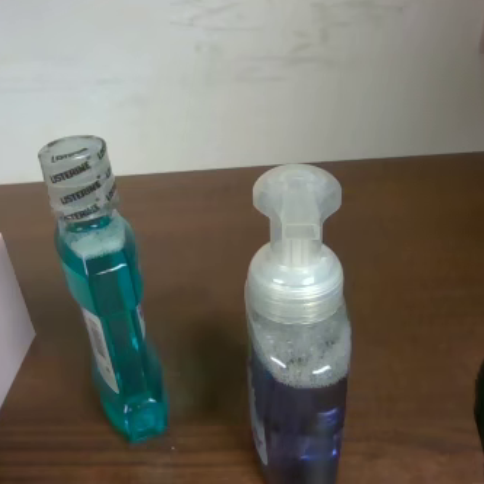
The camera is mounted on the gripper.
The teal bottle is located 0.140 m from the end effector's fingertips.
